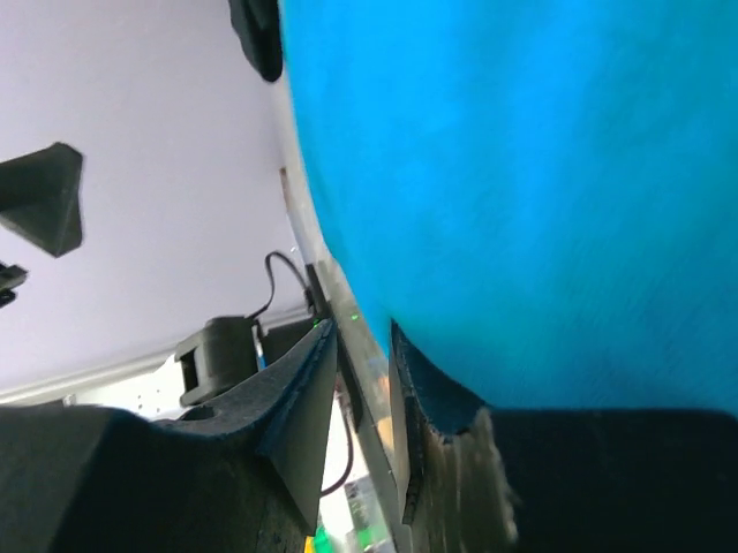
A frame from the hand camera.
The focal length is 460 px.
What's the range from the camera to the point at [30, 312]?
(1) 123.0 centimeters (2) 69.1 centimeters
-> 2
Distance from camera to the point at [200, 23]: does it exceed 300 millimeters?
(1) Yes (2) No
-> 1
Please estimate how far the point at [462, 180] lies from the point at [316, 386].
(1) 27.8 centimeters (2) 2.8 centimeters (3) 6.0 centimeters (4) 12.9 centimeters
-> 3
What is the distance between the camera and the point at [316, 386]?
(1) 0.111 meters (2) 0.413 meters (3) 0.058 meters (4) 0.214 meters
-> 1
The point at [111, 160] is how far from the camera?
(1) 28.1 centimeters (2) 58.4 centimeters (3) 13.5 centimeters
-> 2
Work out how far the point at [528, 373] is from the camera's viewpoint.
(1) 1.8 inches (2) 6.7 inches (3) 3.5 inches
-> 3
